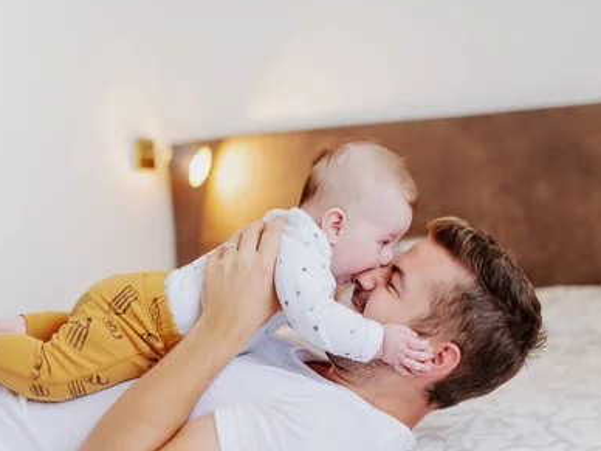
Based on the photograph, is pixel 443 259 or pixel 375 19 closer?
pixel 443 259

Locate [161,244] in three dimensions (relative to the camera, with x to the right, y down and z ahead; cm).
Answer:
(-56, 8, 349)

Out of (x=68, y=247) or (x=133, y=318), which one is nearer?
(x=133, y=318)

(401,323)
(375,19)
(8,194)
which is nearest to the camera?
(401,323)

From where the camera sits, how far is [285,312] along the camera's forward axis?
129 cm

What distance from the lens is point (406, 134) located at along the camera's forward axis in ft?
10.2

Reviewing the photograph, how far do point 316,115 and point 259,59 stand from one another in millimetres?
342

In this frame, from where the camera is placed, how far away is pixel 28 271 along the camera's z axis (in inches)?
107

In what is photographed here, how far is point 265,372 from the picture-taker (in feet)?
4.27

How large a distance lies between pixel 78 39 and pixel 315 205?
1.78 metres

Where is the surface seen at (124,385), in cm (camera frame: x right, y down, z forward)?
(-28, 25, 134)

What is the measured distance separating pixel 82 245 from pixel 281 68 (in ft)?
3.48

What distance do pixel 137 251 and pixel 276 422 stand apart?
224cm

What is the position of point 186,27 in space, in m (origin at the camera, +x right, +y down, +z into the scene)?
(-0.47, -0.82, 3.54)

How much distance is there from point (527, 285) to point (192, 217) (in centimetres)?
227

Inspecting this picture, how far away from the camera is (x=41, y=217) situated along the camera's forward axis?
9.14 feet

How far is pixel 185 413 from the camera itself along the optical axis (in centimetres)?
119

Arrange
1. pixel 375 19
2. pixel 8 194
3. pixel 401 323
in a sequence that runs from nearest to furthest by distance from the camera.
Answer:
pixel 401 323 → pixel 8 194 → pixel 375 19

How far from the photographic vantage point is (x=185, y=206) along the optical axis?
138 inches

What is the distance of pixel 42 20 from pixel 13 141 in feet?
1.44

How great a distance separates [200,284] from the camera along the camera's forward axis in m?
1.40

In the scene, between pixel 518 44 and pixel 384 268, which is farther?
pixel 518 44

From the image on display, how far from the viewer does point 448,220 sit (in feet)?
4.70
